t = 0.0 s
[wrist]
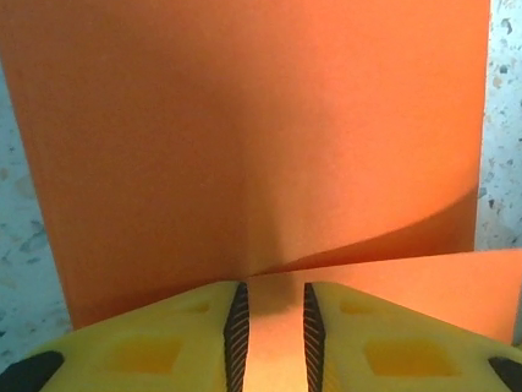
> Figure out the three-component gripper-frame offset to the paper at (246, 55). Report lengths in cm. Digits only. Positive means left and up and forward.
[+0.6, +4.6, +1.4]
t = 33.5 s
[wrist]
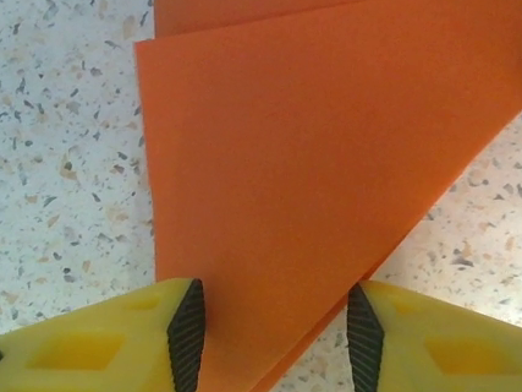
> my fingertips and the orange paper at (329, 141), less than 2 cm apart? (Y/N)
N
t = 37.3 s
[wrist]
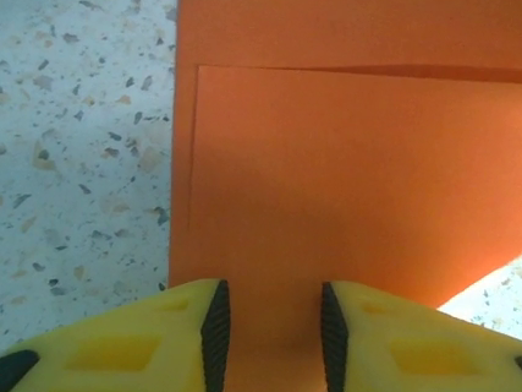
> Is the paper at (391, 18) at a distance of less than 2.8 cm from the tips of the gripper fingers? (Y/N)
N
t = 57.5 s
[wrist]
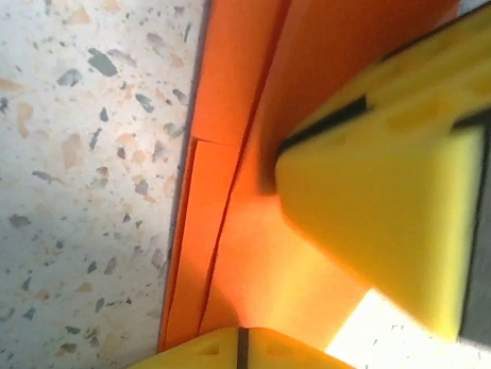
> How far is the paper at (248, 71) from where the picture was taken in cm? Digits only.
8.2
